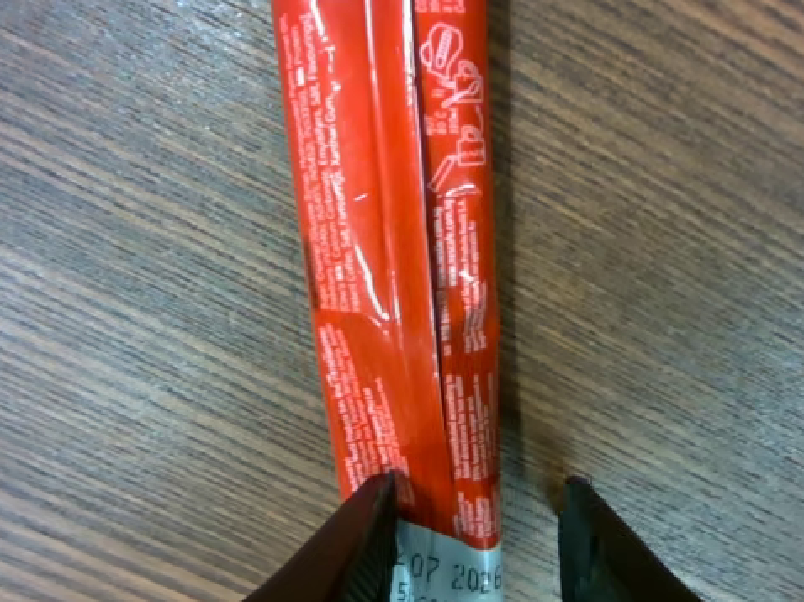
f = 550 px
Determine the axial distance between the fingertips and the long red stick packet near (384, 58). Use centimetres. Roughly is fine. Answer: Approx. 1 cm
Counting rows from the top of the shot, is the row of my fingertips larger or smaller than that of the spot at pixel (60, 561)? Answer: Smaller
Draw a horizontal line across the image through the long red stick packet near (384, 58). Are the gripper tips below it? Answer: Yes
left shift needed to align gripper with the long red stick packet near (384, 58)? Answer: Yes
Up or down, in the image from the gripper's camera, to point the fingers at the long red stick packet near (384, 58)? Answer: Up
